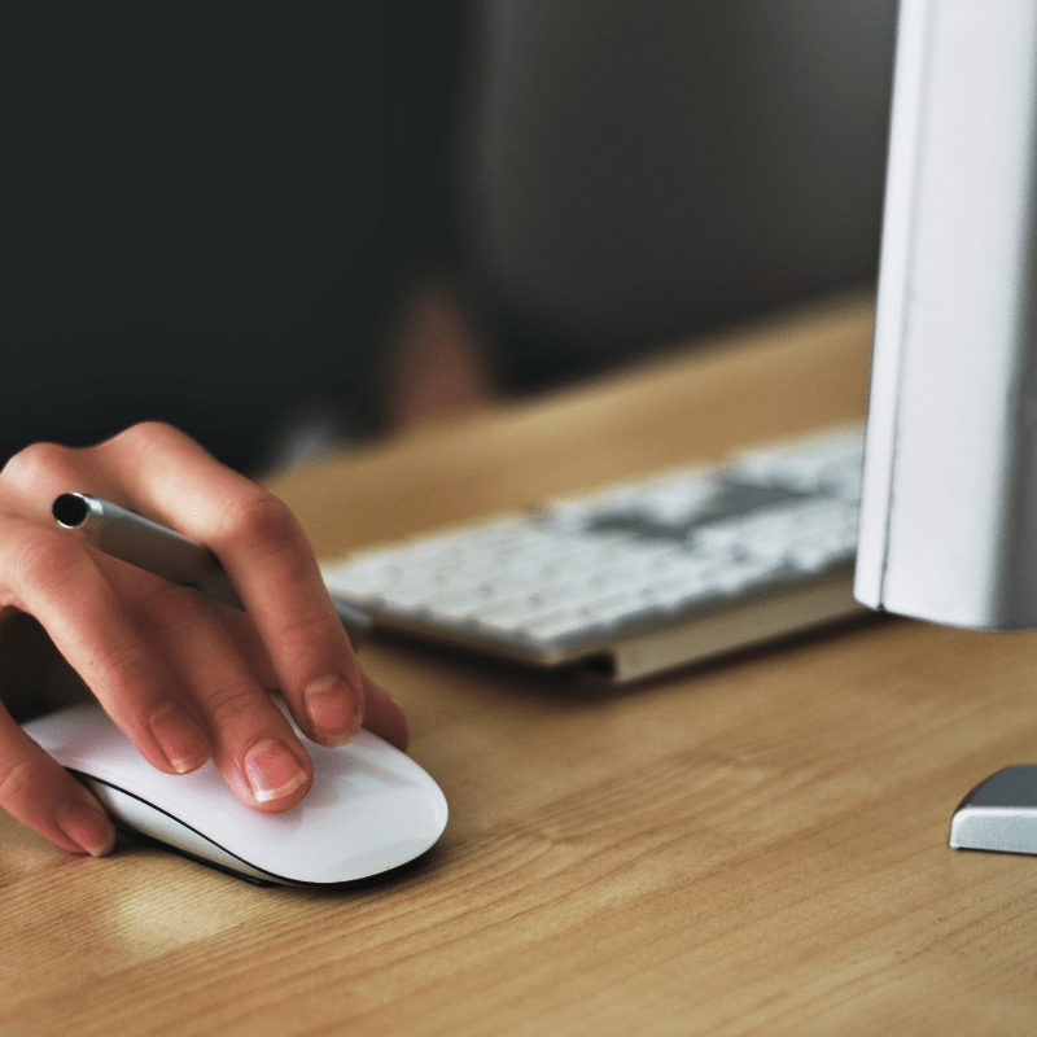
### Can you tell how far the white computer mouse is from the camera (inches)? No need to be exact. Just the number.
17

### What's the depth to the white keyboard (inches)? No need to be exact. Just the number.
24

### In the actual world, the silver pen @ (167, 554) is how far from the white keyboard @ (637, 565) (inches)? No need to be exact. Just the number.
8

